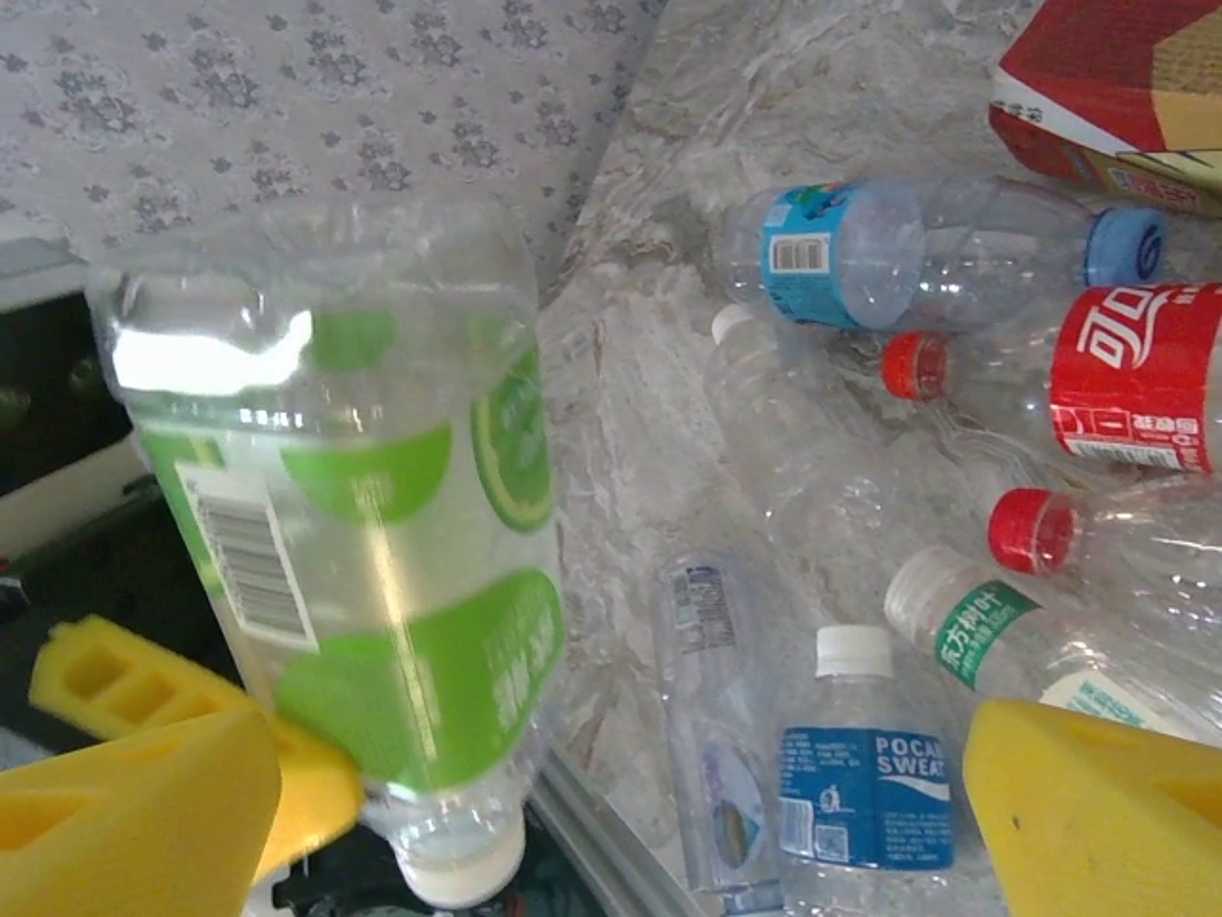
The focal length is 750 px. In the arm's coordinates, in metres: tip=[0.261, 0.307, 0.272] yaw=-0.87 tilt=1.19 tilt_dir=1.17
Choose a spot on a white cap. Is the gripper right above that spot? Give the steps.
White cap: at (850, 650)
Where the gripper would land: (1213, 823)
Gap right in the image: about -0.089 m
Gap up in the image: about 0.068 m
Image right, in the arm's axes = (cos(yaw), sin(yaw)) = (cos(-0.87), sin(-0.87)) = (0.645, -0.764)
Image up, in the arm's axes = (-sin(yaw), cos(yaw)) = (0.764, 0.645)
Move = gap right * image right + gap up * image up = -0.089 * (0.645, -0.764) + 0.068 * (0.764, 0.645) = (-0.005, 0.112) m
Goal = tip + move = (0.261, 0.307) + (-0.005, 0.112) = (0.256, 0.419) m
Length of the move = sqrt((-0.005)^2 + 0.112^2) = 0.112 m
Lined up (within 0.02 m)? 0.112 >= 0.02, so no
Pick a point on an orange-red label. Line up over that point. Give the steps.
Orange-red label: at (1135, 344)
Where the gripper would land: (1213, 823)
Gap right in the image: about 0.045 m (measured in the arm's xy plane; from this camera angle, the point appears left of the landing spot)
Gap up in the image: about 0.132 m
Image right, in the arm's axes = (cos(yaw), sin(yaw)) = (cos(-0.87), sin(-0.87)) = (0.645, -0.764)
Image up, in the arm's axes = (-sin(yaw), cos(yaw)) = (0.764, 0.645)
Move = gap right * image right + gap up * image up = 0.045 * (0.645, -0.764) + 0.132 * (0.764, 0.645) = (0.130, 0.051) m
Goal = tip + move = (0.261, 0.307) + (0.130, 0.051) = (0.391, 0.358) m
Length of the move = sqrt(0.130^2 + 0.051^2) = 0.140 m
Lined up to begin with (within 0.02 m)? 0.140 >= 0.02, so no
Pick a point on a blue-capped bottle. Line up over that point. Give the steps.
Blue-capped bottle: at (948, 253)
Where the gripper would land: (1213, 823)
Gap right in the image: about -0.002 m
Gap up in the image: about 0.215 m
Image right, in the arm's axes = (cos(yaw), sin(yaw)) = (cos(-0.87), sin(-0.87)) = (0.645, -0.764)
Image up, in the arm's axes = (-sin(yaw), cos(yaw)) = (0.764, 0.645)
Move = gap right * image right + gap up * image up = -0.002 * (0.645, -0.764) + 0.215 * (0.764, 0.645) = (0.163, 0.140) m
Goal = tip + move = (0.261, 0.307) + (0.163, 0.140) = (0.424, 0.447) m
Length of the move = sqrt(0.163^2 + 0.140^2) = 0.215 m
Lined up to begin with (within 0.02 m)? 0.215 >= 0.02, so no
